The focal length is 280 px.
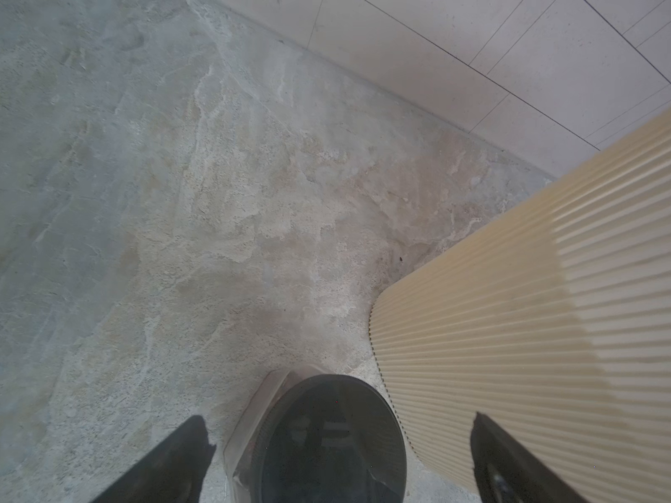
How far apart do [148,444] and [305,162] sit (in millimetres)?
285

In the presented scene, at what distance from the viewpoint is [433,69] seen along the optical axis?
46.6 cm

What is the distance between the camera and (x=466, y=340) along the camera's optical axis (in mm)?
179

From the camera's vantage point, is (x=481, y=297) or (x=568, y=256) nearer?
(x=568, y=256)

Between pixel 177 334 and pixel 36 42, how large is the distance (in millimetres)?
274

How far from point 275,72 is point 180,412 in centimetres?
36.4

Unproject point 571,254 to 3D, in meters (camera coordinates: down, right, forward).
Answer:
(0.002, 0.107, 0.125)

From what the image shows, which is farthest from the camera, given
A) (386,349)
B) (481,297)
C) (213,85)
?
(213,85)

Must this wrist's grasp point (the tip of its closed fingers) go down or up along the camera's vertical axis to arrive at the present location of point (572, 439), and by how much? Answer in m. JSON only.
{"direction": "down", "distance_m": 0.031}

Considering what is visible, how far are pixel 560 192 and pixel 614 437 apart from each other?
0.105 m

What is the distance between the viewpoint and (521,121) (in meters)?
0.532

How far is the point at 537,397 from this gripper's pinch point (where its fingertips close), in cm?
11.7

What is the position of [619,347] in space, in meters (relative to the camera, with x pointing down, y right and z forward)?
(0.037, 0.116, 0.111)

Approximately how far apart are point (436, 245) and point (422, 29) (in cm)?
29.6

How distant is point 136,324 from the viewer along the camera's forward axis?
0.218m

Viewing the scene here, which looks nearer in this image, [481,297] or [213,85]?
[481,297]

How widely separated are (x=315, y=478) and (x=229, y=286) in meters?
0.167

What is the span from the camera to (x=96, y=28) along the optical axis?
0.948ft

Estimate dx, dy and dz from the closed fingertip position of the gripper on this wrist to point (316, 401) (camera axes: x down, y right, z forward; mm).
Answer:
(19, -12, 51)

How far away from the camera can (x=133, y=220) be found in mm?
241

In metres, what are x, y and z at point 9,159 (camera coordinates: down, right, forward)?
(-0.066, -0.247, 0.222)

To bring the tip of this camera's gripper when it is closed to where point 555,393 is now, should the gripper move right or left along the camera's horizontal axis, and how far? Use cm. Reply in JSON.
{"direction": "right", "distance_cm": 10.7}

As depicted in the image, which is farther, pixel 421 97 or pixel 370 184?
pixel 421 97

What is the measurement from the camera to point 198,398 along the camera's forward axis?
216 mm

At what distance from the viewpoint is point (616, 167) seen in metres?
0.115

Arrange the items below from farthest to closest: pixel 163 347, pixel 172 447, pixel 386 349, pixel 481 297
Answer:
1. pixel 386 349
2. pixel 163 347
3. pixel 481 297
4. pixel 172 447

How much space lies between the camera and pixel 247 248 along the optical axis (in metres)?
0.274
